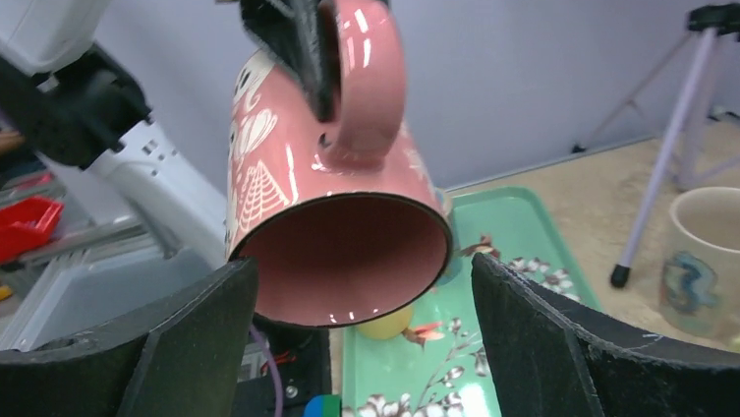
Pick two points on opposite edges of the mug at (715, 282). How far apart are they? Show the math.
Actual size ~ 15.5 cm
Edges: (709, 336), (728, 188)
Apparent size = sqrt((728 - 709)**2 + (336 - 188)**2) = 149 px
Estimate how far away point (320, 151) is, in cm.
13.7
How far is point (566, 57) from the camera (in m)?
0.68
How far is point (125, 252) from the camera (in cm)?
84.0
